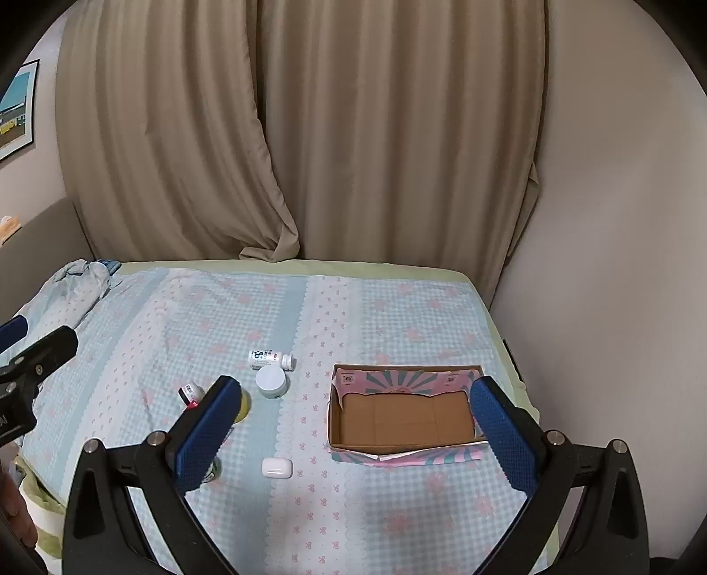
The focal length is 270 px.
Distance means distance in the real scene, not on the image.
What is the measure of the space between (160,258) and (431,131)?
1.242 m

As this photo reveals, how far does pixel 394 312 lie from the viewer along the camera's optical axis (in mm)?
786

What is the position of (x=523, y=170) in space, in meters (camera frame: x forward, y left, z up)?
(0.701, -0.572, 0.436)

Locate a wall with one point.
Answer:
(619, 221)

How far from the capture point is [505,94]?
573mm

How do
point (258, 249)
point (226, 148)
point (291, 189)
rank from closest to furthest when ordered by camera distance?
point (226, 148) → point (291, 189) → point (258, 249)

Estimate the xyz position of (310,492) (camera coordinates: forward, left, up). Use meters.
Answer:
(0.404, 0.078, -0.355)

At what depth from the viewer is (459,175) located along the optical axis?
0.825 meters

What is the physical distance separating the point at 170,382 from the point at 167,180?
0.795m

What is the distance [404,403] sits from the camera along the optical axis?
0.558m

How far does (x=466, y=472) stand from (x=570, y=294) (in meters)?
0.574

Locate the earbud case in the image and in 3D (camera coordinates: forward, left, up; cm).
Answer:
[277,467], at (42.9, 14.3, -31.6)

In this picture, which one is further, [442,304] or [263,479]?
[442,304]

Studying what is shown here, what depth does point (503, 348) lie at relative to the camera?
0.719 meters

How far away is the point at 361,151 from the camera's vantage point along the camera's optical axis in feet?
2.615

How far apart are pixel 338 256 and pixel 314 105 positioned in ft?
1.907

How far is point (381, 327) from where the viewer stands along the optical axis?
74.0cm

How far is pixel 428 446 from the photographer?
397 mm

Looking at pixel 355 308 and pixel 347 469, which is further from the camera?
pixel 355 308
